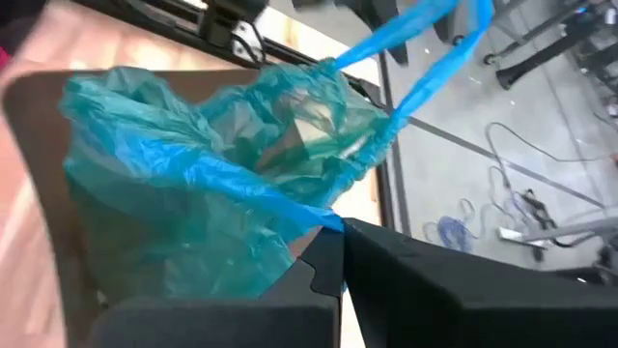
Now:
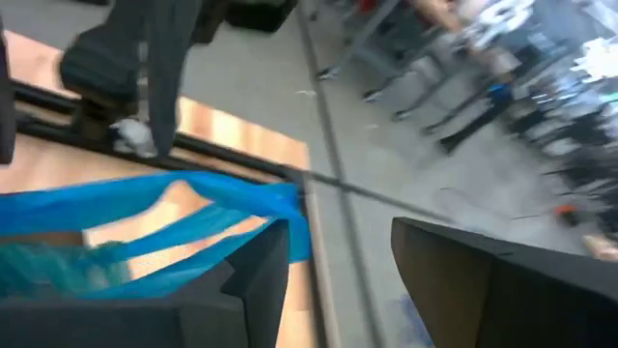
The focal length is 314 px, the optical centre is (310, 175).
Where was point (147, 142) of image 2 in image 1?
[255, 50]
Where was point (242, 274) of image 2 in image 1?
on the gripper
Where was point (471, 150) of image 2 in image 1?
[532, 84]
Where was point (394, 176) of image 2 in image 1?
[443, 106]
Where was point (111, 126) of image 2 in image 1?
[234, 32]
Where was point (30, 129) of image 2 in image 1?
[172, 32]
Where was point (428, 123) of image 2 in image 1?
[489, 50]
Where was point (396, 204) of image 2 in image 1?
[441, 135]
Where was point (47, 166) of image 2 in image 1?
[186, 65]
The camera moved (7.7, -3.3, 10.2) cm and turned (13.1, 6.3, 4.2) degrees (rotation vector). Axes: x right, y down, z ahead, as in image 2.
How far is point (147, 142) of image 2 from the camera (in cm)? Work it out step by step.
Match in image 1: (255, 50)
Lens distortion: small
Corrected for the turn = (255, 50) rotated by (-13.1, -6.3, -4.2) degrees = (217, 131)
Shift in x = 217 − 147 = 70 px
Pixels from centre = 217 − 310 = -93 px
Depth = (focal length × move right − pixels from centre × move ahead) / shift = (314 × 7.7 − (-93) × 10.2) / 70 = (2417.8 − (-948.6)) / 70 = 3366.4 / 70 = 48.1 cm
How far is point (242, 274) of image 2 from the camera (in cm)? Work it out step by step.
Match in image 1: it moves with the camera, so can't triangulate
Estimated depth ≈ 6.8 cm
